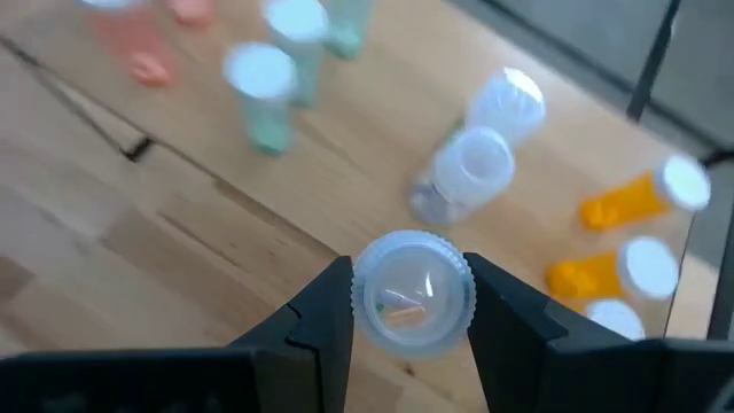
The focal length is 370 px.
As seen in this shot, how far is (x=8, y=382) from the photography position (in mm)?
35

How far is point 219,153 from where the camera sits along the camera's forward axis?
0.202 m

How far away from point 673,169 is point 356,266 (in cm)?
17.7

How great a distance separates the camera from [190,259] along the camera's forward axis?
1.044 ft

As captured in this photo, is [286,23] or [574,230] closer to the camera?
[286,23]

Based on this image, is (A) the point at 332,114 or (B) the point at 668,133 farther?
(B) the point at 668,133

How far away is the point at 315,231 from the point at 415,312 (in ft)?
0.379

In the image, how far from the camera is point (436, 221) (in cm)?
20.7

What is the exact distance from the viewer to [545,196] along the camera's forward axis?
0.769ft

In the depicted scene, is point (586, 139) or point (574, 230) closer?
point (574, 230)

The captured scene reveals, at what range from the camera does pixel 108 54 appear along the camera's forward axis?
20.6 cm

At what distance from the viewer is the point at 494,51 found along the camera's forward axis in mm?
261

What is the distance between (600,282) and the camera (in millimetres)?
179

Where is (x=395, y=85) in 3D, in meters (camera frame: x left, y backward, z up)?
(-0.013, -0.237, 0.078)

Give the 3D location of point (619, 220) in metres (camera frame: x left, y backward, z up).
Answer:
(-0.141, -0.213, -0.008)

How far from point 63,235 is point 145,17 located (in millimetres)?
202

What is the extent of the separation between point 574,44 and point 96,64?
1929 millimetres
